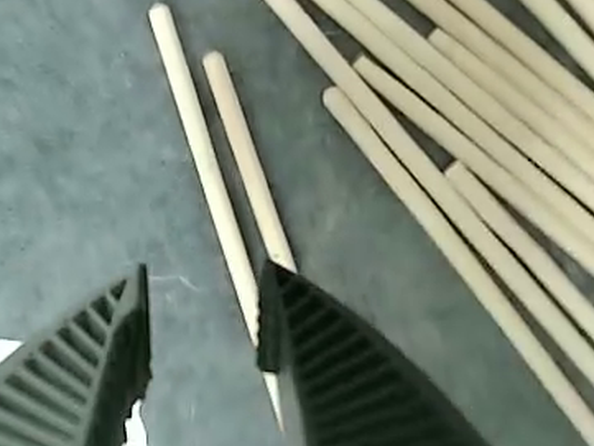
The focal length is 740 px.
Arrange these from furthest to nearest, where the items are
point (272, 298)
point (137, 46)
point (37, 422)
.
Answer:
point (137, 46) > point (272, 298) > point (37, 422)

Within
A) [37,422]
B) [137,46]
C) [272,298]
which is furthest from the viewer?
[137,46]

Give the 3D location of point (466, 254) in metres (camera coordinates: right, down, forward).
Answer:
(0.043, 0.008, 0.200)

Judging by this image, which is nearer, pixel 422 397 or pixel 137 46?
pixel 422 397

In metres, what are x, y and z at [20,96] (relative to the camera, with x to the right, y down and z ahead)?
(-0.072, -0.033, 0.186)

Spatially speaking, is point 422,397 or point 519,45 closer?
point 422,397

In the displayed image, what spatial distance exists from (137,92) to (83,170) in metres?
0.025

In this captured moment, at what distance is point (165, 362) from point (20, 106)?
7.8cm

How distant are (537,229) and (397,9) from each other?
2.66 inches

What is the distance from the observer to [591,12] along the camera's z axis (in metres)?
0.193

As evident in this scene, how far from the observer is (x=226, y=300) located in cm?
19.9

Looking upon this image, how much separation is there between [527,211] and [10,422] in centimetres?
14.6

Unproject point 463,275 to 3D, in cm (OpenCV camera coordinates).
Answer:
(4.3, 1.3, 20.1)

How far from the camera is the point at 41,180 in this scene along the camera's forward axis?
19.0 centimetres

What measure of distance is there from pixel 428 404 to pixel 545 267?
0.114 m

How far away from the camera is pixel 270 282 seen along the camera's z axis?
5.13 inches

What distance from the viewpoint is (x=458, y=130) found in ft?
0.636

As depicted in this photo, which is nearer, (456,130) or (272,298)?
(272,298)

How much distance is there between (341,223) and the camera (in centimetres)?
19.8

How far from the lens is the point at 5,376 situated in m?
0.097

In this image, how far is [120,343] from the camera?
108 millimetres

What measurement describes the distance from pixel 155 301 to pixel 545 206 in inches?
4.09

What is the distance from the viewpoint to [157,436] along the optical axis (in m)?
0.203
